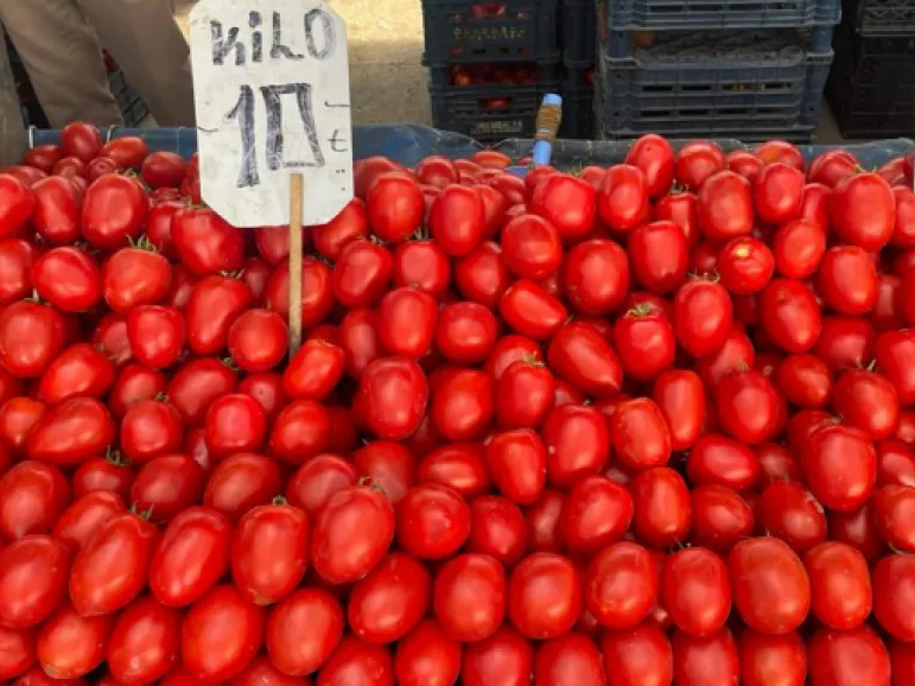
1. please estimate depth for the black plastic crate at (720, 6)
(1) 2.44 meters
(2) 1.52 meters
(1)
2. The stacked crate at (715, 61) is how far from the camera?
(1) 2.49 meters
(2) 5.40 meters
(1)
